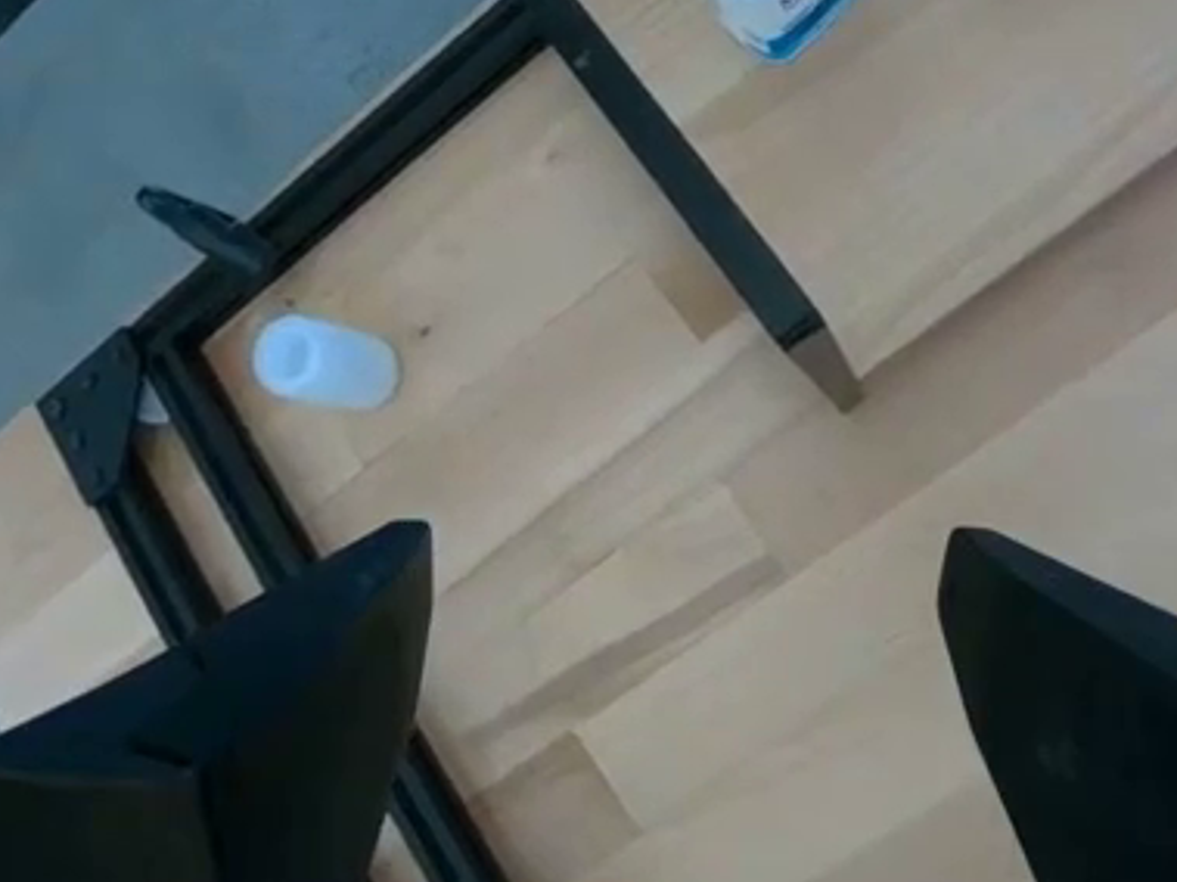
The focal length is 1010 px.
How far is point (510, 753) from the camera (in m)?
0.414
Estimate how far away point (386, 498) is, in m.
0.441
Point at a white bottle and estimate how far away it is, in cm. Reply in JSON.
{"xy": [324, 364], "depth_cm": 39.4}
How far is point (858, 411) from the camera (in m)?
0.383
